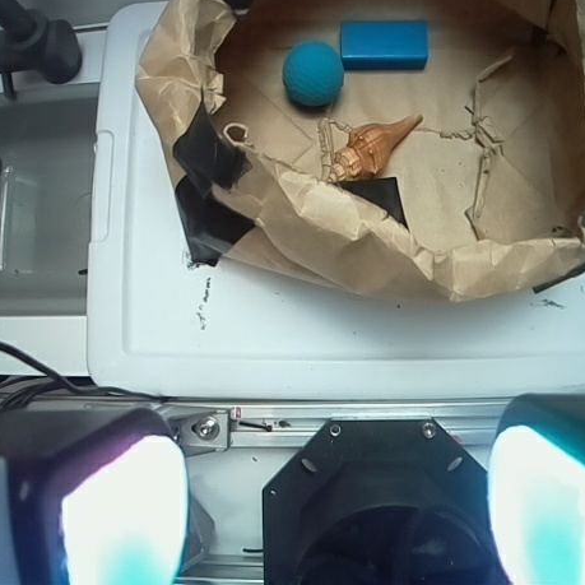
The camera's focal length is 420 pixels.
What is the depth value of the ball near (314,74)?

About 29.9 centimetres.

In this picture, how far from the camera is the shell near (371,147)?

About 30.2 centimetres.

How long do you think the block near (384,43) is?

6.8 centimetres.

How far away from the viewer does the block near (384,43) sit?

31.7 centimetres.

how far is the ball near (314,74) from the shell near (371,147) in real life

I'd say 6.7 centimetres.

